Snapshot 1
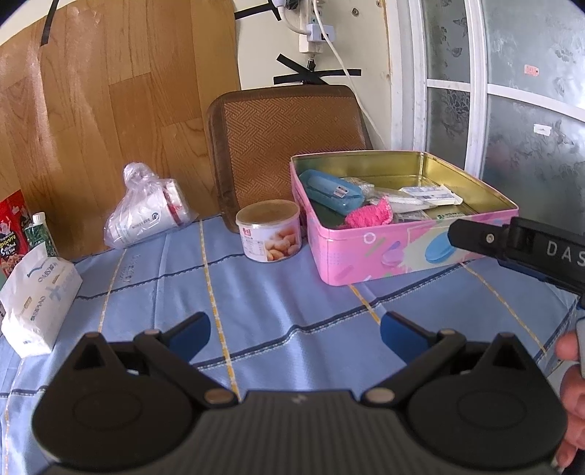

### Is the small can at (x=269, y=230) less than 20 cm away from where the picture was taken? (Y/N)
N

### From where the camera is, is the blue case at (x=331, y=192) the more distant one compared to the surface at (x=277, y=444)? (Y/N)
Y

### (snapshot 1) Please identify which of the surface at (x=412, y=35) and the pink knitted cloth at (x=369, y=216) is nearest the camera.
Going with the pink knitted cloth at (x=369, y=216).

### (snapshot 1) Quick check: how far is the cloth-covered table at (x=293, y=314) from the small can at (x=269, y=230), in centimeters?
They're about 11 cm apart.

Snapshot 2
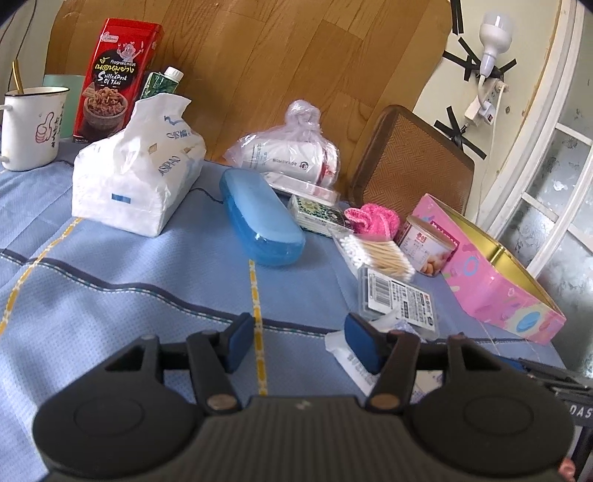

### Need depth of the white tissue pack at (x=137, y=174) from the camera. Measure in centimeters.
I'd estimate 16 cm.

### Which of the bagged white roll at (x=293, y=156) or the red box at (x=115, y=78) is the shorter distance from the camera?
The red box is the nearer one.

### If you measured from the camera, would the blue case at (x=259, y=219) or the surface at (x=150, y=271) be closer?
The surface at (x=150, y=271) is nearer the lens.

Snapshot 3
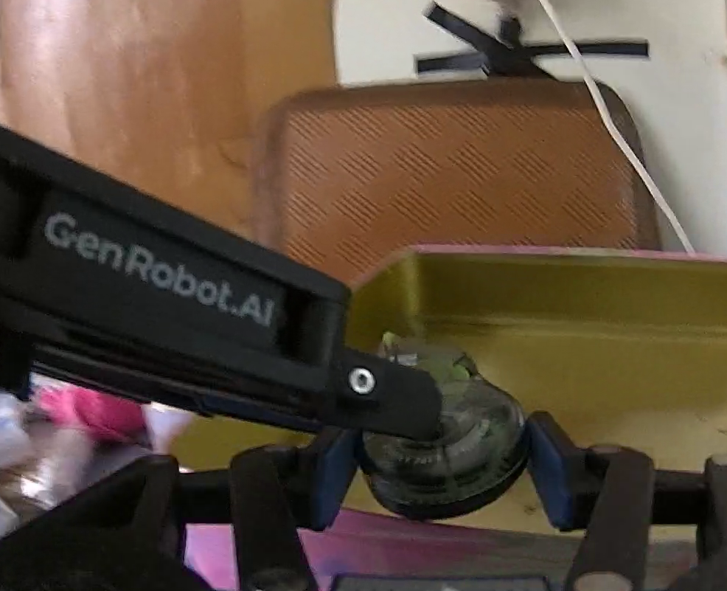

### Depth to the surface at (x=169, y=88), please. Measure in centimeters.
Roughly 51 cm.

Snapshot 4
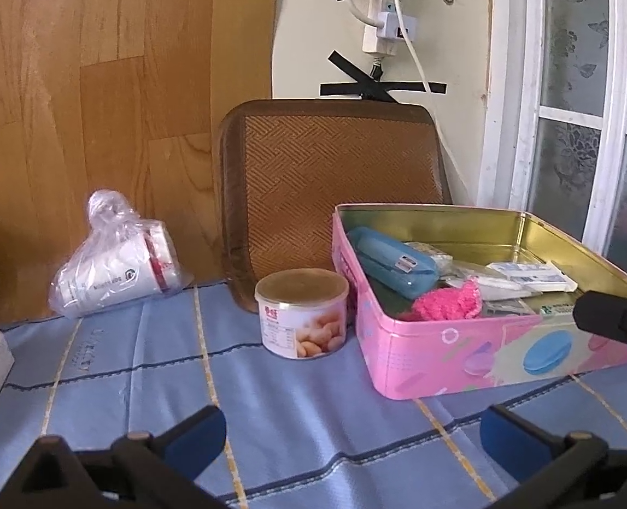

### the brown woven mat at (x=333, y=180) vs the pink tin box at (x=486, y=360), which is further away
The brown woven mat is deeper.

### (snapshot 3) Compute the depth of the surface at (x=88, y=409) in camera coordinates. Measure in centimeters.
I'd say 30 cm.

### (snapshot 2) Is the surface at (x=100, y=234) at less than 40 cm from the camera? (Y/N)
Y

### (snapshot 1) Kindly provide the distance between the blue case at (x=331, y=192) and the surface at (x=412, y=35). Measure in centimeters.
It comes to 54 cm.

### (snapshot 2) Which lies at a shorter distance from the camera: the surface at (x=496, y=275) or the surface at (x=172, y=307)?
It's the surface at (x=172, y=307).

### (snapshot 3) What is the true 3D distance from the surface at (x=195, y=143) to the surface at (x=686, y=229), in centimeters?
That's roughly 51 cm.

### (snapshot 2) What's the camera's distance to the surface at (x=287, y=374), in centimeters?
That's 15 cm.

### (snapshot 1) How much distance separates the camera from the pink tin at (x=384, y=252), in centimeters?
Roughly 28 cm from the viewpoint.

